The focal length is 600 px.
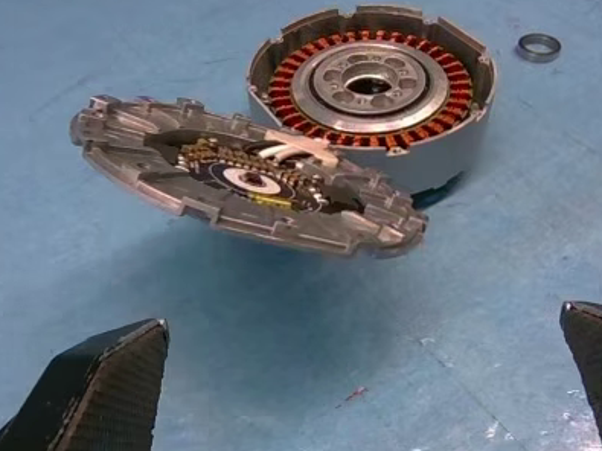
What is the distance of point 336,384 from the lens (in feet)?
0.54

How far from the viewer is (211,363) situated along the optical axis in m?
0.17

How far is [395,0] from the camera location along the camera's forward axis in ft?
1.02

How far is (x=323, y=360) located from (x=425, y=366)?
0.095ft

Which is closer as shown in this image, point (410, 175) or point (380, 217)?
point (380, 217)

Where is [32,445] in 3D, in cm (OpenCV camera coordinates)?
(-3.0, 2.4, 6.6)

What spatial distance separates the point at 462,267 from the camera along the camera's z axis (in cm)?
19.3

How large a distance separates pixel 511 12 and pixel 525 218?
5.51 inches

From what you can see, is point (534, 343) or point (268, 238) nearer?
point (268, 238)

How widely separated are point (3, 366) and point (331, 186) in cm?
10.5

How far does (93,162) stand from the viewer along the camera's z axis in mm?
123

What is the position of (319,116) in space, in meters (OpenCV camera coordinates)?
(0.006, -0.037, 0.209)

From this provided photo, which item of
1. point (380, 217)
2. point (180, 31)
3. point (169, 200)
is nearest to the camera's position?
point (169, 200)

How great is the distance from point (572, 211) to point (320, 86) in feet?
0.32

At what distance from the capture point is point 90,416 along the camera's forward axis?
73mm

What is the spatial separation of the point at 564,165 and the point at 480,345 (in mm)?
89

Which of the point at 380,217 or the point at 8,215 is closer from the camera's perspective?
the point at 380,217

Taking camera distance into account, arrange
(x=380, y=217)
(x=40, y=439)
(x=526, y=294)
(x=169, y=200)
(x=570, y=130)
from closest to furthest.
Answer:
(x=40, y=439)
(x=169, y=200)
(x=380, y=217)
(x=526, y=294)
(x=570, y=130)

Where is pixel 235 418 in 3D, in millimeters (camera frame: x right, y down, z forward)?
(-17, 51, 158)

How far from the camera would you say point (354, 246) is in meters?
0.12

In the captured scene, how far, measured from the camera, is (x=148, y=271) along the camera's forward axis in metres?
0.19

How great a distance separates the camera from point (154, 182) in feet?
0.39

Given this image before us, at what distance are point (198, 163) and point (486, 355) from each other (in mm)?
97
